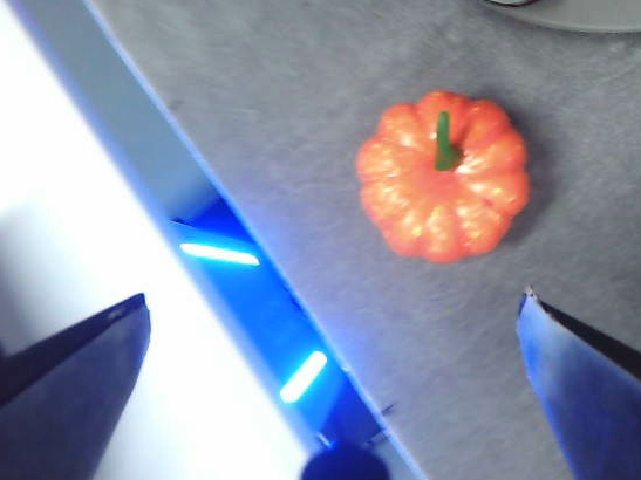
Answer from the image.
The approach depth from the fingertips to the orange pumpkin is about 11 centimeters.
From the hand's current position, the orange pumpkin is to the right.
